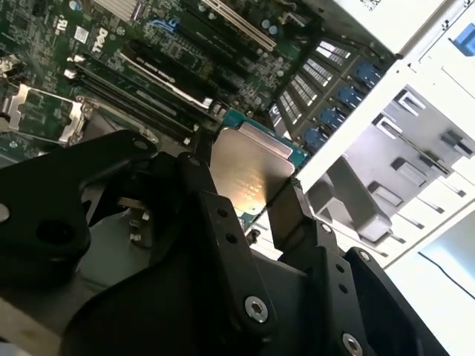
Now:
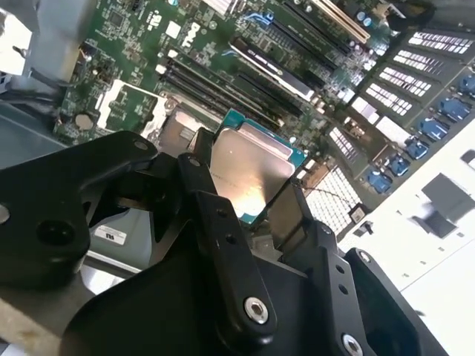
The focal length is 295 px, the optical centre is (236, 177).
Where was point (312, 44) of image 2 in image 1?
[223, 51]
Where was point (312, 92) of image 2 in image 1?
[209, 100]
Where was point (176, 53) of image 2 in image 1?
[82, 59]
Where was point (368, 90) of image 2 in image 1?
[281, 98]
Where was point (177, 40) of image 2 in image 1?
[86, 45]
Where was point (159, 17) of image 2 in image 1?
[65, 22]
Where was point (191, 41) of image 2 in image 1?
[100, 46]
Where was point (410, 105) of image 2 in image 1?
[301, 115]
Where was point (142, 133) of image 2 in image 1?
[60, 137]
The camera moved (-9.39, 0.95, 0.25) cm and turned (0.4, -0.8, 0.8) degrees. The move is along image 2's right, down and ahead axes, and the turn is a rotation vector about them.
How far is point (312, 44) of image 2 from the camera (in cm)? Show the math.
In image 1: (223, 51)
Lens distortion: small
With the camera's turn undone = (223, 51) rotated by (-0.4, 0.8, -0.8) degrees = (225, 54)
Disparity in x = 225 − 312 = -87 px
Pixels from centre = 225 − 236 = -11 px
Depth = (focal length × move right − pixels from centre × move ahead) ÷ disparity = (295 × (-9.39) − (-11) × 0.25) ÷ (-87) = (-2770.05 − (-2.75)) ÷ (-87) = -2767.3 ÷ (-87) = 31.8 cm
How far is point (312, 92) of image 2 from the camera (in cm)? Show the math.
In image 1: (209, 100)
Lens distortion: small
With the camera's turn undone = (209, 100) rotated by (-0.4, 0.8, -0.8) degrees = (212, 103)
Disparity in x = 212 − 312 = -100 px
Pixels from centre = 212 − 236 = -24 px
Depth = (focal length × move right − pixels from centre × move ahead) ÷ disparity = (295 × (-9.39) − (-24) × 0.25) ÷ (-100) = (-2770.05 − (-6)) ÷ (-100) = -2764.05 ÷ (-100) = 27.6 cm
